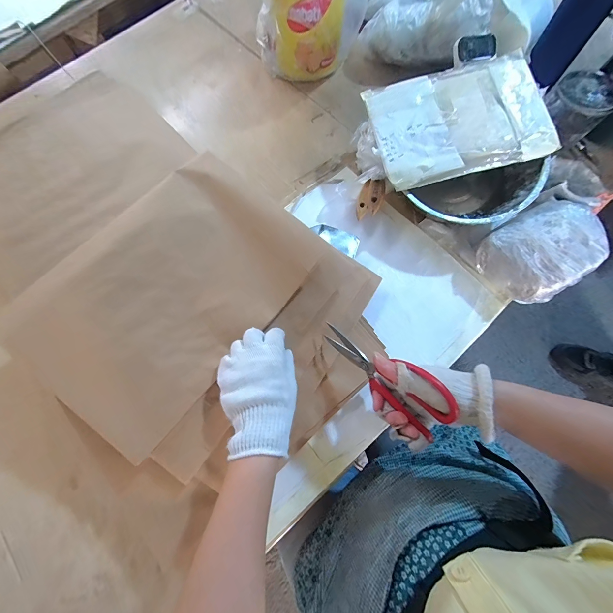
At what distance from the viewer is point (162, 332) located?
0.358m

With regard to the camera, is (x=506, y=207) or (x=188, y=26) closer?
(x=506, y=207)

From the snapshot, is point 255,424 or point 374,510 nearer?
point 255,424

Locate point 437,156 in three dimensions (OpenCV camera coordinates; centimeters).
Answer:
(19.1, -21.9, 40.8)

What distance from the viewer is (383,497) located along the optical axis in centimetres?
36.2

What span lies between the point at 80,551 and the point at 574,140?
0.945 meters

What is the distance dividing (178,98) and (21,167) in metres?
0.310

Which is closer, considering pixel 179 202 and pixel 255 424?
pixel 255 424

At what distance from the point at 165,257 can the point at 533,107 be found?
571mm

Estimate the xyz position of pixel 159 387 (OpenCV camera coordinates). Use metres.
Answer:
(-0.180, 0.099, 0.341)

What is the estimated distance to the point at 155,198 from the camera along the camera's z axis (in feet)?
1.324

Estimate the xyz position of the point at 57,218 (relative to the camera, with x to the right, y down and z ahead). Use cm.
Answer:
(-37.4, -13.2, 42.0)

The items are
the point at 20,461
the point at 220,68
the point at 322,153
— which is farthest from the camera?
the point at 220,68

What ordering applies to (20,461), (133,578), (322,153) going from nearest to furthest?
(133,578) < (20,461) < (322,153)

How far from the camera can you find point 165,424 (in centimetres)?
33.0

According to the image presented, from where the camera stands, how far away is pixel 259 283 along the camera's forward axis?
38.5 cm

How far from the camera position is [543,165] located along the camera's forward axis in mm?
406

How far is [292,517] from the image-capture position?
14.06 inches

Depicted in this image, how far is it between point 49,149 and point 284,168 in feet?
1.296

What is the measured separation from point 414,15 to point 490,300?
1.811ft

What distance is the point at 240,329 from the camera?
378mm

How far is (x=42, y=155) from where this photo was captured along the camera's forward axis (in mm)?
465

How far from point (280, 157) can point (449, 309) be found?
409mm
